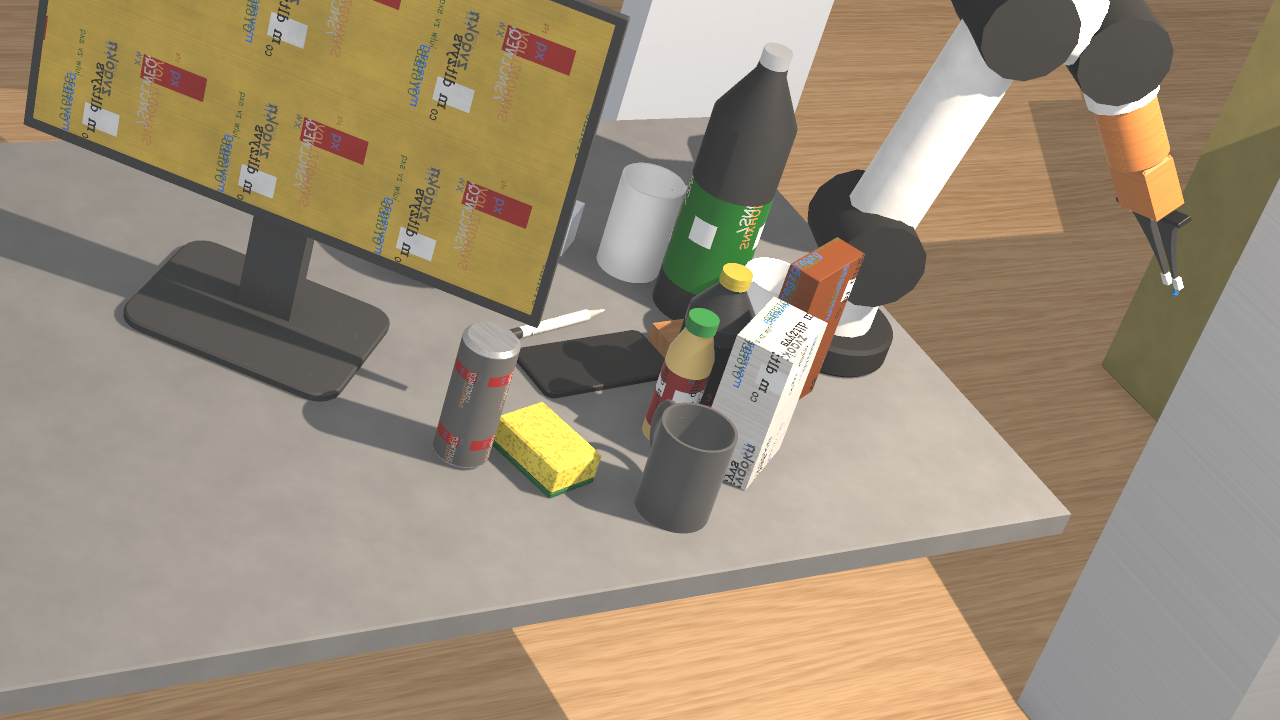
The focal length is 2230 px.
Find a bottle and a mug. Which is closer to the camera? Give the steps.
Bottle: at (730, 183), depth ≈ 223.6 cm
Mug: at (684, 465), depth ≈ 200.5 cm
Comparison: 200.5 < 223.6
Closer: mug
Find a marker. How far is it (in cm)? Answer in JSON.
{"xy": [555, 323], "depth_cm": 225.5}
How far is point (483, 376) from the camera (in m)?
1.977
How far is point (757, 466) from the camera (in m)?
2.127
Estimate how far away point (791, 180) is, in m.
4.130
